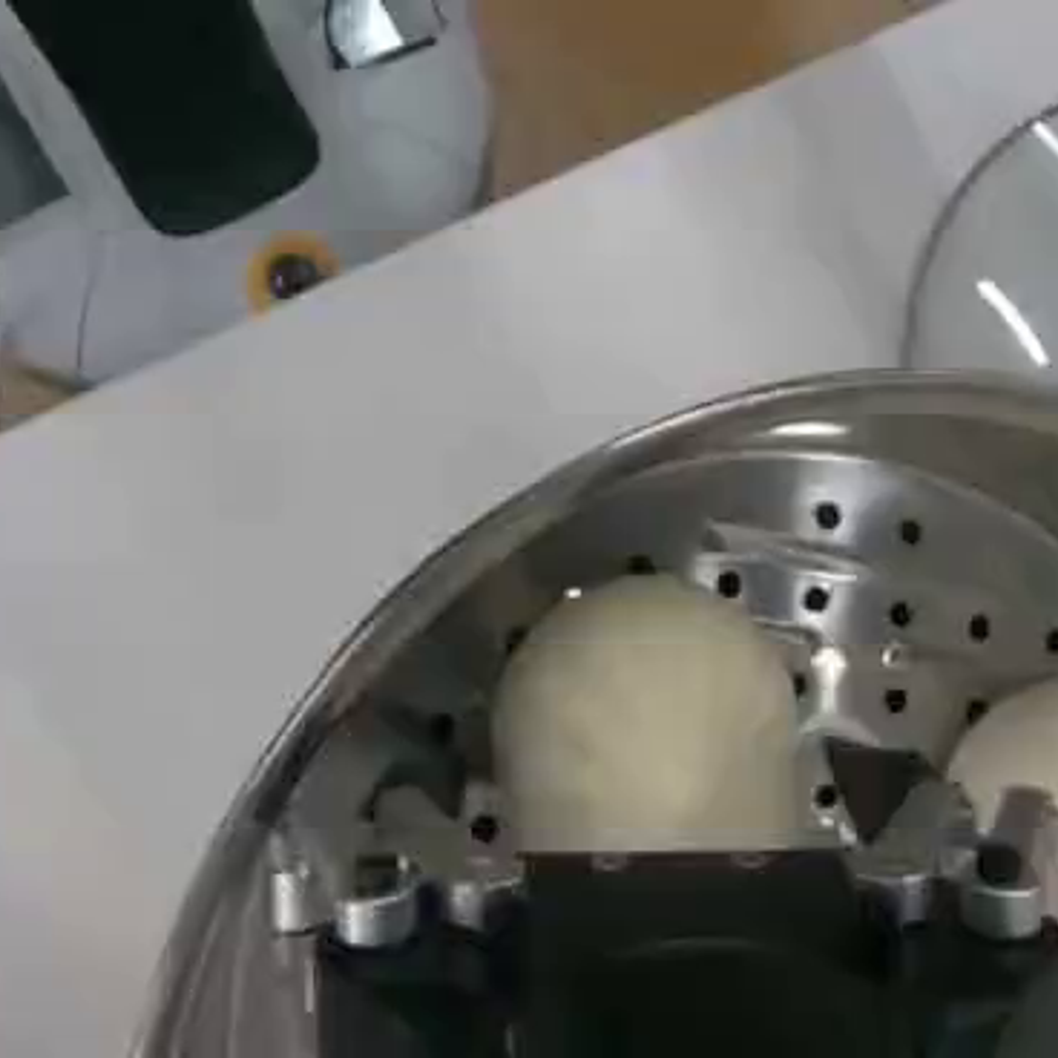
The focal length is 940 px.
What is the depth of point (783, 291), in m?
0.418
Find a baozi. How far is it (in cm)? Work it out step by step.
Location: (648, 705)
Endpoints: (495, 713), (794, 713)
Size in pixels = 794 - 495 = 299 px
True size ≈ 6.6 cm
Distance from the camera = focal length · true size / size in pixels = 940 · 6.6 / 299 = 20.7 cm
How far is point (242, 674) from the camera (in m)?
0.361
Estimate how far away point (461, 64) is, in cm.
89.3
